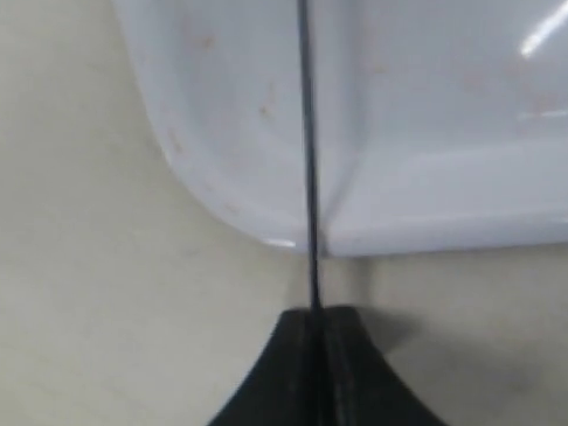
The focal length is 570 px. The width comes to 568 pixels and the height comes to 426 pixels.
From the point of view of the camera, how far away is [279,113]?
101 millimetres

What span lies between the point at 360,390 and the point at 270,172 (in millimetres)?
40

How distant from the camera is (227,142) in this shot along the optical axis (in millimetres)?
102

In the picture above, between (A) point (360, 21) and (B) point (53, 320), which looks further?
(B) point (53, 320)

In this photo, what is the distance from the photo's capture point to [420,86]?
0.095m

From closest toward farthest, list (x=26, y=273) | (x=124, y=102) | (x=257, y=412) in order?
(x=257, y=412)
(x=124, y=102)
(x=26, y=273)

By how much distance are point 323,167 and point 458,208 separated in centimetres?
2.4

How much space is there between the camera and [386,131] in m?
0.099

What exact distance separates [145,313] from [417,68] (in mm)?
78

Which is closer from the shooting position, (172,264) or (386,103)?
(386,103)

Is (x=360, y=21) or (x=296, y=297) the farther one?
(x=296, y=297)

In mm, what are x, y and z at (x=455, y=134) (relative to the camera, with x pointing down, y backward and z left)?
(-13, -96, -29)

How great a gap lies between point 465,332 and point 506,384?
0.048 ft

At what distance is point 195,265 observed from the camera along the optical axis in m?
0.121

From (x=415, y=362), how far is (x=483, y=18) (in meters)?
0.069

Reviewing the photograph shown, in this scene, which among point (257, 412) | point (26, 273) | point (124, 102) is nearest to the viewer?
point (257, 412)

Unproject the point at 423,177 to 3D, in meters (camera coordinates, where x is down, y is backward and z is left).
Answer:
(-0.006, -0.097, -0.024)

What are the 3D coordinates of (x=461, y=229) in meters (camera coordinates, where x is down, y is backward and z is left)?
(0.003, -0.095, -0.030)

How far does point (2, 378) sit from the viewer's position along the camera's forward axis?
147 millimetres

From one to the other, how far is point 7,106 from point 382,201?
0.248 feet

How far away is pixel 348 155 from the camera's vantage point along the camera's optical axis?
0.101 m

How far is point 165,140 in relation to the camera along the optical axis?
0.333 feet

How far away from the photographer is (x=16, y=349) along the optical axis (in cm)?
14.2
